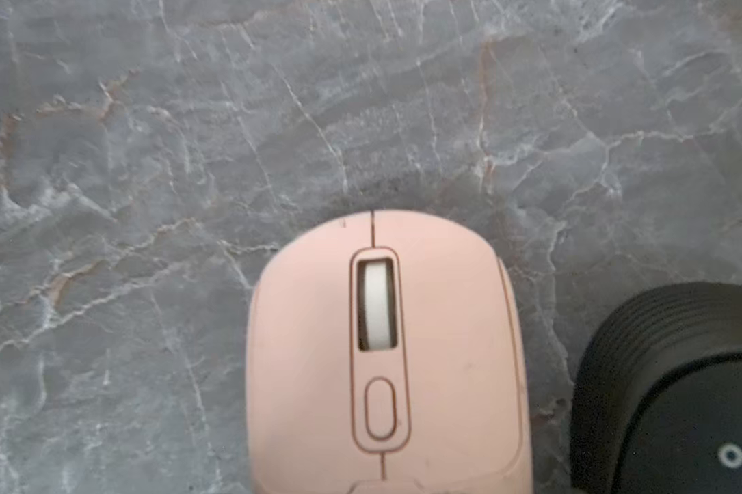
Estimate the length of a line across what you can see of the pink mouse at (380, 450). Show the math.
True span ≈ 5.4 cm
Edges: (250, 457), (529, 444)
Span in pixels = √((529 − 250)² + (457 − 444)²) = 279 px
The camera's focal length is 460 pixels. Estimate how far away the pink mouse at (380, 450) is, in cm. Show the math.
Distance from the camera = focal length × true span / span in pixels = 460 × 5.4 / 279 = 8.9 cm
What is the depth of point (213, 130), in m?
0.131
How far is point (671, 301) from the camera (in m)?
0.102
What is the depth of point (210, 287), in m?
0.124
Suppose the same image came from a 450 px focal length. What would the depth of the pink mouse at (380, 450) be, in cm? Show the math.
Distance from the camera = focal length × true span / span in pixels = 450 × 5.4 / 279 = 8.7 cm
